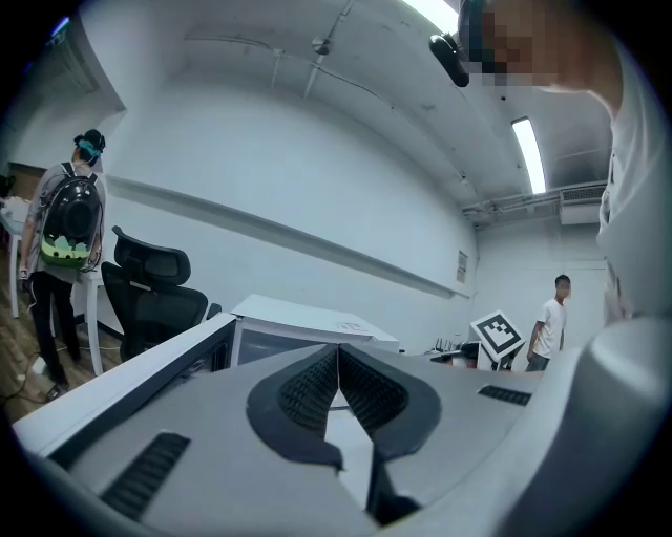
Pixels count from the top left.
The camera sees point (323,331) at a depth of 358 mm.
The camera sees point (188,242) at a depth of 1046 mm.
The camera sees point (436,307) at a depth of 2240 mm.
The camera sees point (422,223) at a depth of 1932 mm.
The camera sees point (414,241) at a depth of 1854 mm.
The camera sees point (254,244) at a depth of 1282 mm.
